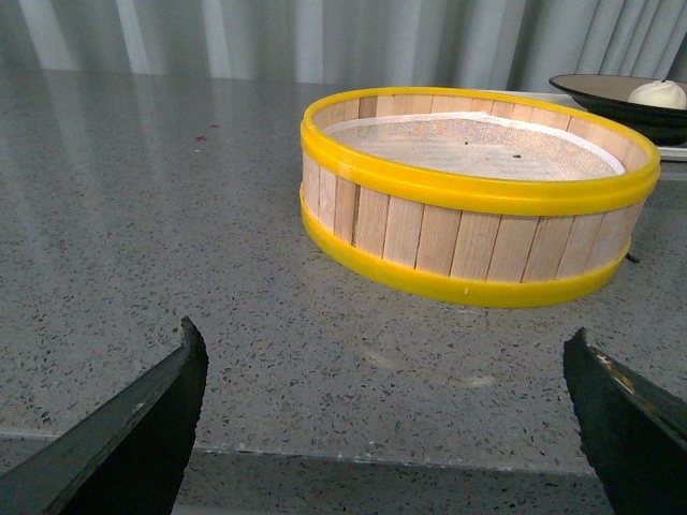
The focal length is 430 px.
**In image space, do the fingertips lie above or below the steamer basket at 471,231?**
Below.

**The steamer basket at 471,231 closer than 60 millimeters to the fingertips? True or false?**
False.

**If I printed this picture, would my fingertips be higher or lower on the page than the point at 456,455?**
Higher.

